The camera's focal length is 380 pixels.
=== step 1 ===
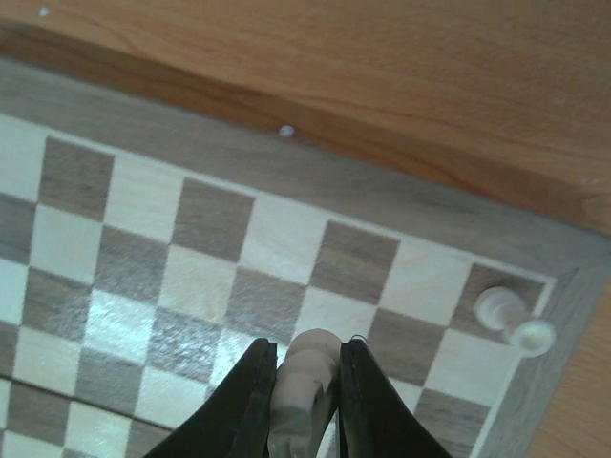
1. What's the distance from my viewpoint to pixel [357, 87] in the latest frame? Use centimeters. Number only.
16.5
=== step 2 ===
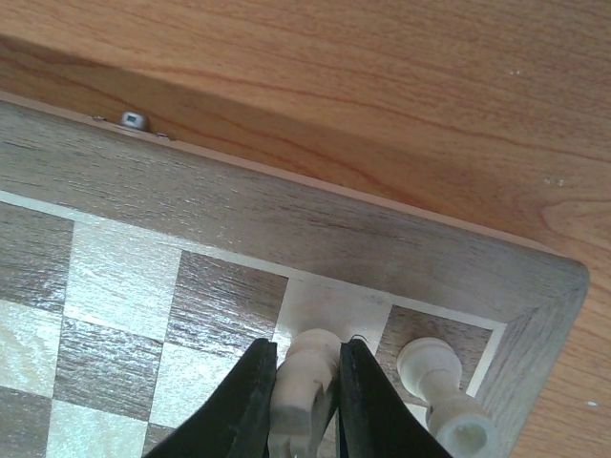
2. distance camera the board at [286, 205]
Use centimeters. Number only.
10.0
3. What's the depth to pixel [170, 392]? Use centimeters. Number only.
11.5
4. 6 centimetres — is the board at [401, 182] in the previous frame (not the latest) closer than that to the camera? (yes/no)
No
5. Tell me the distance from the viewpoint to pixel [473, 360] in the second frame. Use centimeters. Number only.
11.0
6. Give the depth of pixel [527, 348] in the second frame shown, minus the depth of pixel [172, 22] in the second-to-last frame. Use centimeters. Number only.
-5.6
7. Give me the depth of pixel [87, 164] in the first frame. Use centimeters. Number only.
15.6
